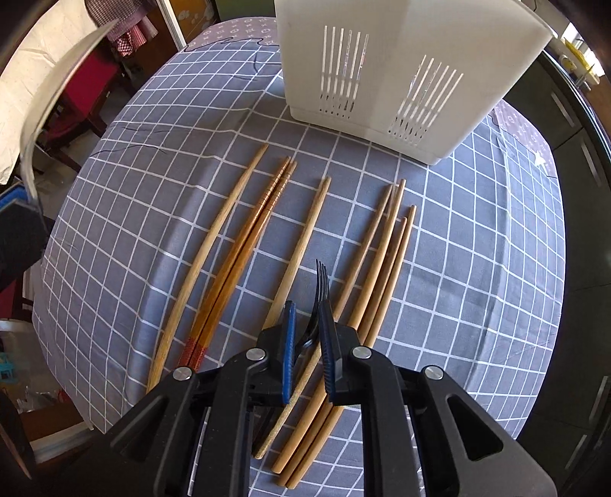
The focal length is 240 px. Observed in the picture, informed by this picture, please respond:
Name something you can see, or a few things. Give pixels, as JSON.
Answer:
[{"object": "black plastic fork", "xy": [319, 298]}]

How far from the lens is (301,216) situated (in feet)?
0.519

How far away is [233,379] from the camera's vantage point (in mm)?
66

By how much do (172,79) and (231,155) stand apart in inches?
6.82

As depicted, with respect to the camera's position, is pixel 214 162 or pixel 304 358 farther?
pixel 214 162

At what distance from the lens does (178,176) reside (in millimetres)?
167

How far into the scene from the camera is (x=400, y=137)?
149 millimetres

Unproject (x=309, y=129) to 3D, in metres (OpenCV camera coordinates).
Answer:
(0.005, -0.100, 0.173)

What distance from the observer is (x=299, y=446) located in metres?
0.125

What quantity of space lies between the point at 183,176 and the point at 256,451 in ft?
0.723

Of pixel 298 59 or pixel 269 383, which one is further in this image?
pixel 298 59

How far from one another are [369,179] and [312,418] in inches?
6.84

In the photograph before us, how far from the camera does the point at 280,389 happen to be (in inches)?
2.66

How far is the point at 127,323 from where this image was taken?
0.144 meters

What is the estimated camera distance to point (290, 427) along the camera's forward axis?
13.0 cm

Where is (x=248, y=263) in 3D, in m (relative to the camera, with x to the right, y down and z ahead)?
(-0.036, 0.007, 0.152)

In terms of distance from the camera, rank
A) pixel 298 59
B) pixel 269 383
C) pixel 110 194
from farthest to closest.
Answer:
pixel 110 194, pixel 298 59, pixel 269 383

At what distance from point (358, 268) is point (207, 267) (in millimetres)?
101
